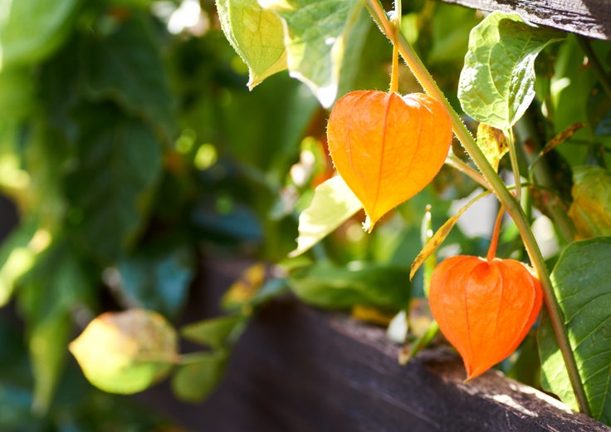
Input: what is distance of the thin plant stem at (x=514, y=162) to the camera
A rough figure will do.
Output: 42 cm
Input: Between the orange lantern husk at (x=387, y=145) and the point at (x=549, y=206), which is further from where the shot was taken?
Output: the point at (x=549, y=206)
